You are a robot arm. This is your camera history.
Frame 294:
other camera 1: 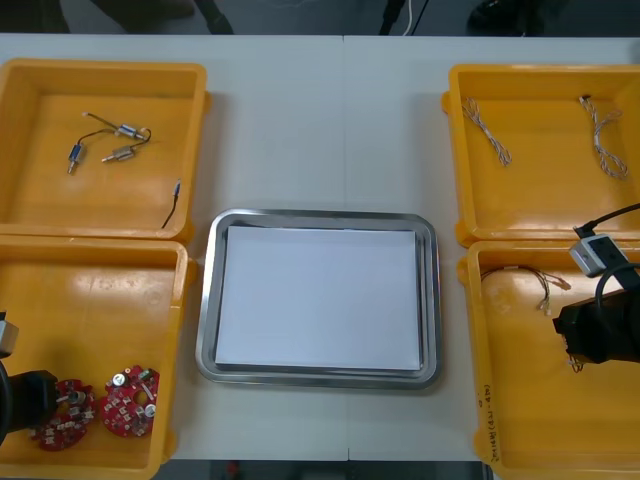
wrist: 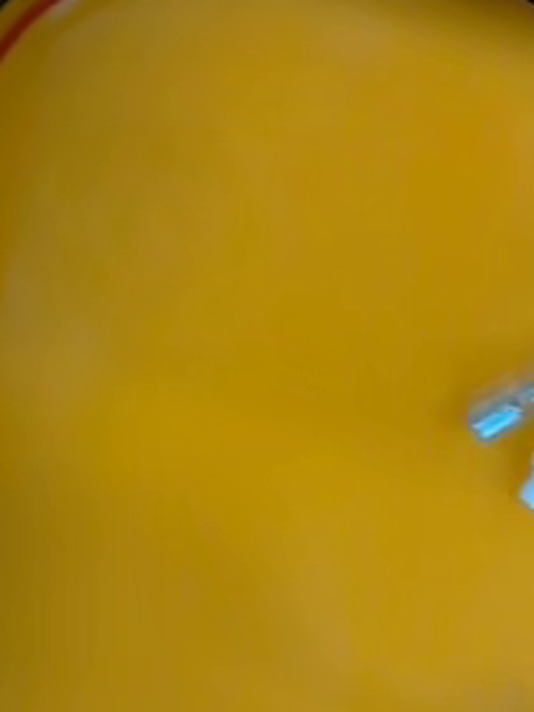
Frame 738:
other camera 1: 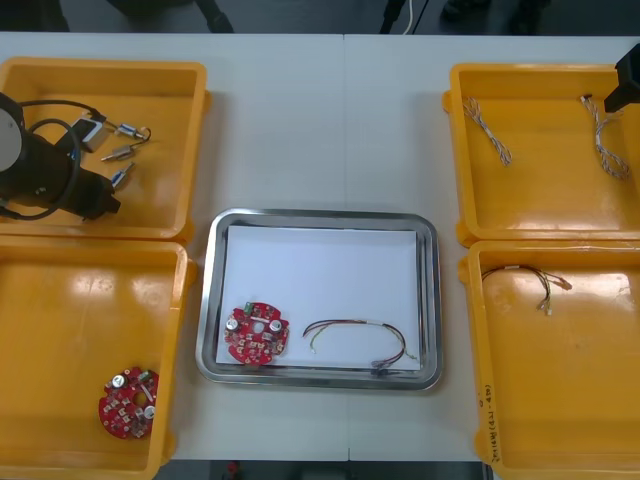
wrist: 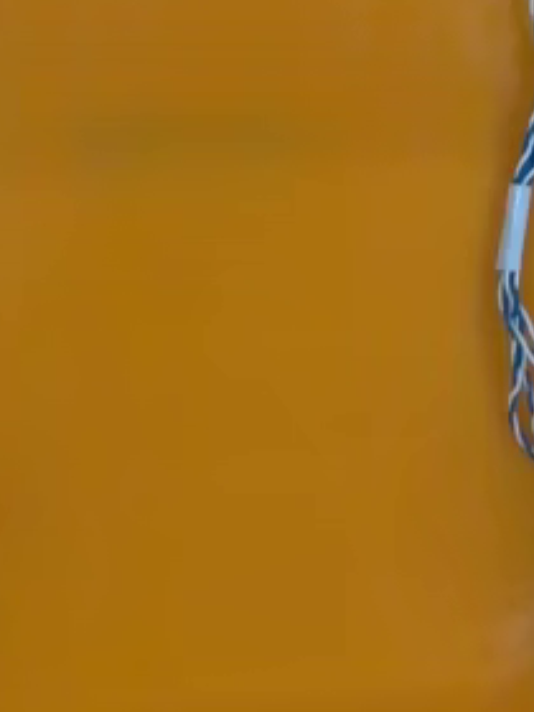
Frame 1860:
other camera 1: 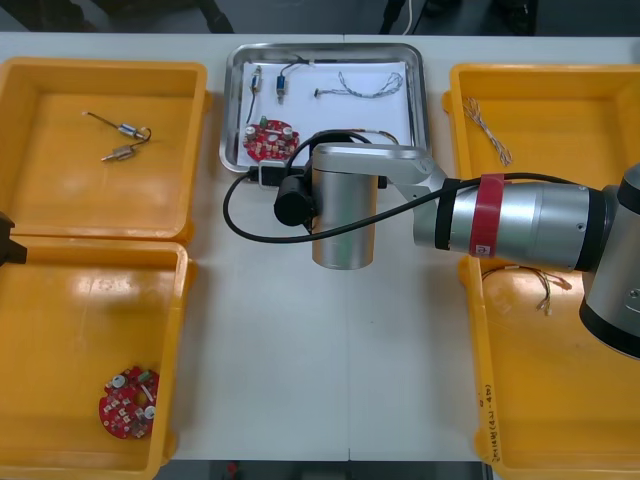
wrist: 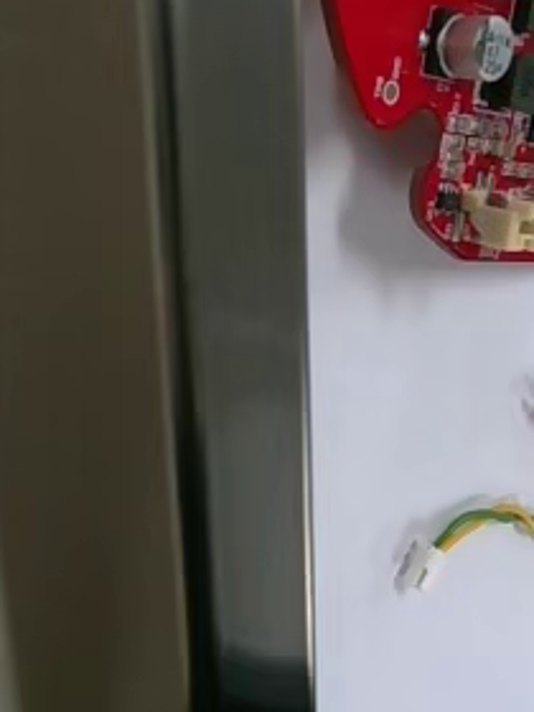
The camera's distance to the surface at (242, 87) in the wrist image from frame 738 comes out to 8.8 in.
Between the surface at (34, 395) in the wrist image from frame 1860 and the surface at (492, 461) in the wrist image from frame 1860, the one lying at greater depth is the surface at (492, 461) in the wrist image from frame 1860.
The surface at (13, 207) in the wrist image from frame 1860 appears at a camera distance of 3.7 in.
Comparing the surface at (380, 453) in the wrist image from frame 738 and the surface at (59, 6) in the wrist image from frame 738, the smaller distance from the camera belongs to the surface at (59, 6) in the wrist image from frame 738.
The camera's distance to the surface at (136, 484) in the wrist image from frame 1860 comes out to 4.3 in.
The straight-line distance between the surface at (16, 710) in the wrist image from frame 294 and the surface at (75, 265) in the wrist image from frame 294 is 3.5 in.
